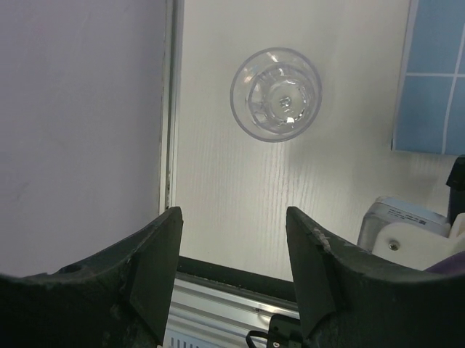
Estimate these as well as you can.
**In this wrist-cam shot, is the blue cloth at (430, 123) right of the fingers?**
yes

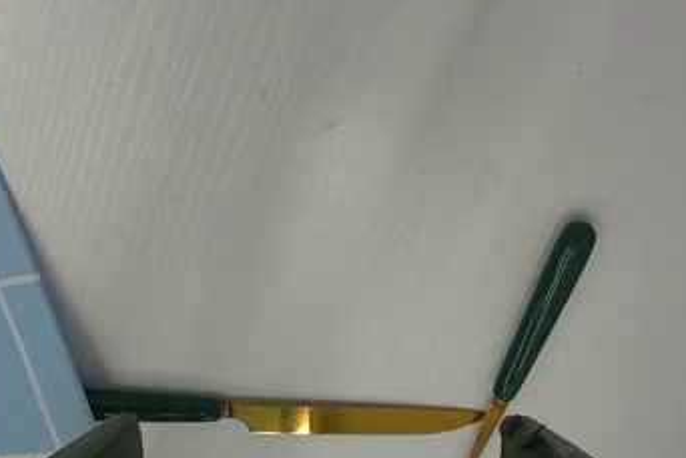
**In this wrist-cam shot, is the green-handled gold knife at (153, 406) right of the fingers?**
no

